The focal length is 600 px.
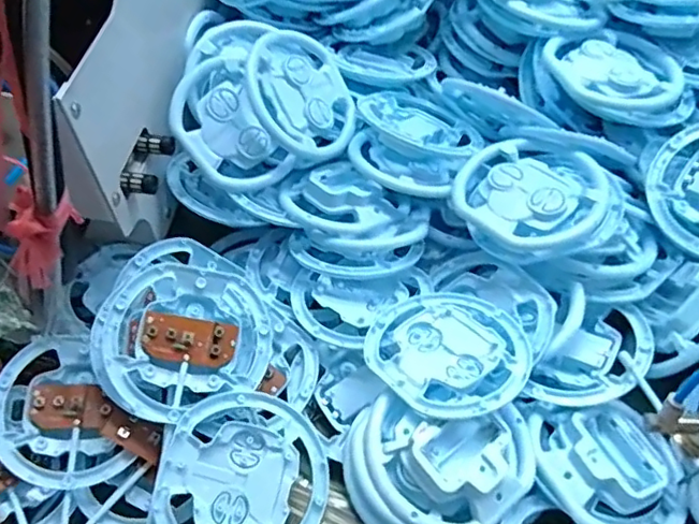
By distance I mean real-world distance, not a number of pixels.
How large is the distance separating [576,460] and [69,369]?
340 millimetres

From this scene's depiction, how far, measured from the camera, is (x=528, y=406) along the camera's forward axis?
0.420 metres

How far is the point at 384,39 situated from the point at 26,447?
43.4 cm

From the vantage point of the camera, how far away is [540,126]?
472mm

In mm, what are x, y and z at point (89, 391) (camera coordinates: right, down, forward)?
(-175, 87, 398)

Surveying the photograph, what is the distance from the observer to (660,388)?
0.402m

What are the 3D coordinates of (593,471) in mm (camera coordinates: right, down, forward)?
(147, 127, 370)

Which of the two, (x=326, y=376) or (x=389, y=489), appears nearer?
(x=389, y=489)

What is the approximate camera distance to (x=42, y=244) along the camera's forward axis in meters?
0.261

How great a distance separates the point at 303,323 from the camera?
44.3cm

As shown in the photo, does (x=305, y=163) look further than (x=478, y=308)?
Yes

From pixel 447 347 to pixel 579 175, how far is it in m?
0.164

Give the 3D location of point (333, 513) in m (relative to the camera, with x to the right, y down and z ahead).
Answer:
(-0.010, 0.156, 0.373)

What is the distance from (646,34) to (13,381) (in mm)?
560

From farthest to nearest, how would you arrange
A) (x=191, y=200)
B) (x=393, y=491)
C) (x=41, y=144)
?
(x=191, y=200), (x=393, y=491), (x=41, y=144)

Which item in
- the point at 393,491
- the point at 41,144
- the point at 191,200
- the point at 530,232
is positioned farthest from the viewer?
the point at 191,200

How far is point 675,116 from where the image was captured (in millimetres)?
478

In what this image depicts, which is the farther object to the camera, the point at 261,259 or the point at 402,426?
the point at 261,259

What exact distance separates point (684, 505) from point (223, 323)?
311 mm

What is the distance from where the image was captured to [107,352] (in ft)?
1.231

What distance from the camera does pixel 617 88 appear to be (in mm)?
466

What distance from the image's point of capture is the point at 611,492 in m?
0.371

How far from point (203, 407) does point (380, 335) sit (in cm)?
12.8
